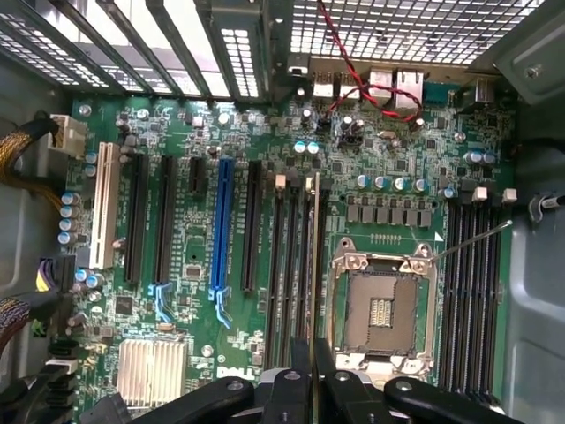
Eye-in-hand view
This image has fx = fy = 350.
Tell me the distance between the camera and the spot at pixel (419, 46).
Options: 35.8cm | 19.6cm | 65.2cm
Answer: 19.6cm
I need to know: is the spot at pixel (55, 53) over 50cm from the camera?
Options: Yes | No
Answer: No
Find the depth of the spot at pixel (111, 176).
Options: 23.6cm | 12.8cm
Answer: 23.6cm
